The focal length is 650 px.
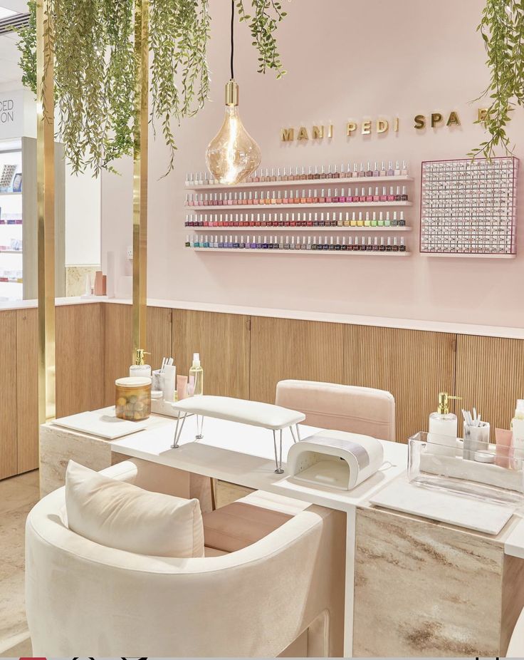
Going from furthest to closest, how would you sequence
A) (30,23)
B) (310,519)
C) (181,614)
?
(30,23)
(310,519)
(181,614)

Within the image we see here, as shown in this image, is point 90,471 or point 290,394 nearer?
point 90,471

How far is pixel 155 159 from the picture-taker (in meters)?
5.16

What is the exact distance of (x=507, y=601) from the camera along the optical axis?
62.0 inches

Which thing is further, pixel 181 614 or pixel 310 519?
pixel 310 519

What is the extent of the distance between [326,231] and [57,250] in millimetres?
3083

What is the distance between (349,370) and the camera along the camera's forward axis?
3.84 meters

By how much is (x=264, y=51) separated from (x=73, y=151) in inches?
35.9

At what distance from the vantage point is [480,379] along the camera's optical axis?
135 inches

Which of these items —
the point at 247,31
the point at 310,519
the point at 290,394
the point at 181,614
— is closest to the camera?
the point at 181,614

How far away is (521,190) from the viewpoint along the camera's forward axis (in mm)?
3650

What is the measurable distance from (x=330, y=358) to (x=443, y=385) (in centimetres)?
69

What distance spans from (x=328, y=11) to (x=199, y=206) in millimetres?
1571

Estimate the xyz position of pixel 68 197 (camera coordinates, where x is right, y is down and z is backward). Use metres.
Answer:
(-1.91, -1.31, -6.45)

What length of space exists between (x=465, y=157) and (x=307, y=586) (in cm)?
293

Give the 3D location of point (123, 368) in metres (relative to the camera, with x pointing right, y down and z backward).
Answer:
(-1.01, 0.28, -4.78)

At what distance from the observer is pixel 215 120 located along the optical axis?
190 inches

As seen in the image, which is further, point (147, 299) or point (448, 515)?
point (147, 299)

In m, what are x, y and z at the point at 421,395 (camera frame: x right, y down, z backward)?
(0.88, 0.36, -3.61)

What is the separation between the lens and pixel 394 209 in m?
4.07

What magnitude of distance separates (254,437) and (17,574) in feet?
4.63

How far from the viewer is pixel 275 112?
4.54 metres

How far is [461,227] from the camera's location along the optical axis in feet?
12.5
